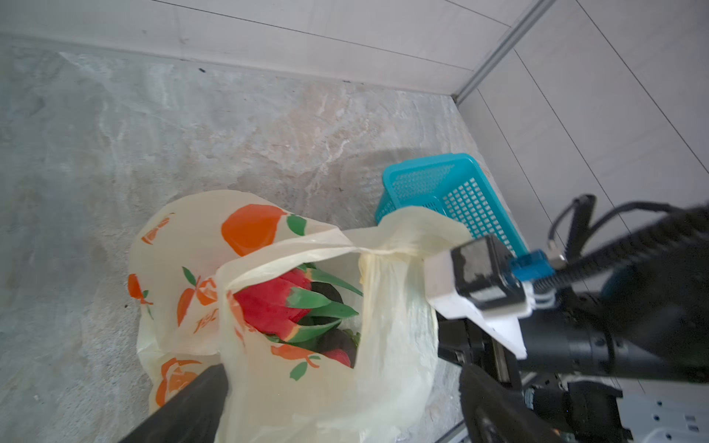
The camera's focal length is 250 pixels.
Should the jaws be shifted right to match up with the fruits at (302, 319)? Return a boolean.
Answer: False
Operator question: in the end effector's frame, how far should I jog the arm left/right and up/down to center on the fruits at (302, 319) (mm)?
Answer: 46 millimetres left, 108 millimetres down.
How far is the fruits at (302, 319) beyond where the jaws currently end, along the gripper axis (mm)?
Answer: 129 millimetres.
